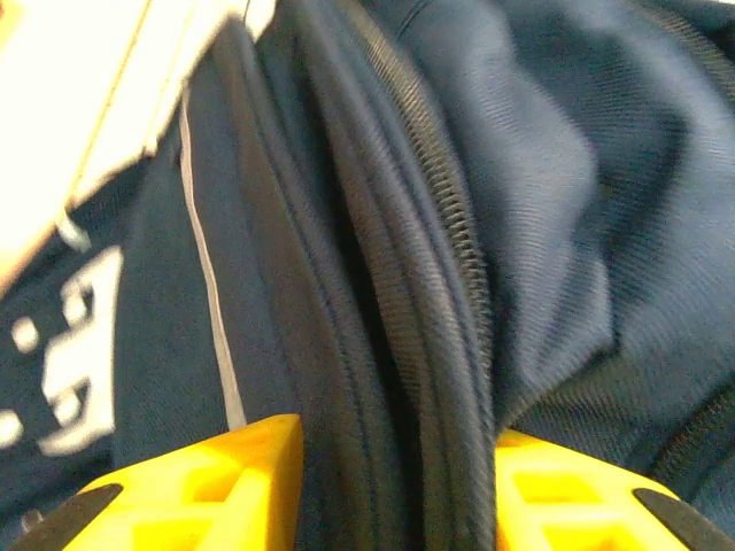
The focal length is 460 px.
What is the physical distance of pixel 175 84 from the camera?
468 millimetres

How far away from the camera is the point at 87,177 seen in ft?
1.586

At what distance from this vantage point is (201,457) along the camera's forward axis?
0.072 metres

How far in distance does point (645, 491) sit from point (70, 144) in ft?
2.056

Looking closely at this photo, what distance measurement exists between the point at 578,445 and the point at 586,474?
0.025m

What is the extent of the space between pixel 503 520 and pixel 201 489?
0.046 metres

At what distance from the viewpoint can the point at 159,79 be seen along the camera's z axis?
49.2 cm

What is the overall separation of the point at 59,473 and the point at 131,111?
0.410 metres

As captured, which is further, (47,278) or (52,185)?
(52,185)

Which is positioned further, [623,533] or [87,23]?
[87,23]

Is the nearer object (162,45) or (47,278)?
(47,278)

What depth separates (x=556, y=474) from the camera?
0.231 ft

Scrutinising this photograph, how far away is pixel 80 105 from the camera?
539mm

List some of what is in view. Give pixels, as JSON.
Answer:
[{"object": "dark toothed zip track", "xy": [462, 239]}]

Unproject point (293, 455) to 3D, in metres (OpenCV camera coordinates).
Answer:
(-0.013, 0.033, 0.084)

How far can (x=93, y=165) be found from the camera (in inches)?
19.14

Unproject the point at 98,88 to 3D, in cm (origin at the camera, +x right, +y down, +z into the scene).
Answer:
(-33.2, -23.5, 56.0)

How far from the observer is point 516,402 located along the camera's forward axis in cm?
7.6
